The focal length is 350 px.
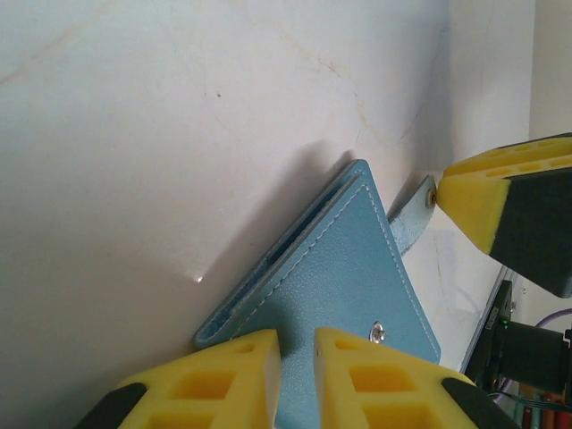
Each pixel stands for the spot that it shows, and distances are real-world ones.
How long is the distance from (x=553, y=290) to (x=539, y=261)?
15mm

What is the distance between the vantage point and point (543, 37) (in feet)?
1.724

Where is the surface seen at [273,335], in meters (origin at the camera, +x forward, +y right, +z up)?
(0.086, -0.003, -0.030)

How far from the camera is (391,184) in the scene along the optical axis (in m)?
0.168

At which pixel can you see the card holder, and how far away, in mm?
(344, 268), 115 mm

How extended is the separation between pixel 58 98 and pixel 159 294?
0.142 feet

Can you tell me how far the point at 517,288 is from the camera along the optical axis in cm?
55.9

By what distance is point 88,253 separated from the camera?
0.217 ft

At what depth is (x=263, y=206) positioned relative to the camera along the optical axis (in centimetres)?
10.1

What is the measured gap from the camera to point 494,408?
0.178 feet

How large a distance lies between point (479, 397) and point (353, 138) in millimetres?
99

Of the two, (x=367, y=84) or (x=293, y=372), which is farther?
(x=367, y=84)

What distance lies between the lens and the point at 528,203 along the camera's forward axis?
0.145 meters

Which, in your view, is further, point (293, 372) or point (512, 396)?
point (512, 396)

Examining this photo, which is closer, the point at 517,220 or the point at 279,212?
the point at 279,212

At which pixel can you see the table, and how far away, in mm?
(161, 134), 75 mm

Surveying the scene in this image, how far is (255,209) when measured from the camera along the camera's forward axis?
0.099 meters

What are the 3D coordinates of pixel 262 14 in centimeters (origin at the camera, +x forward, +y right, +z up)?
(9.5, -0.7, 5.4)

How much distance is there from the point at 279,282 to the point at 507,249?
0.119 m
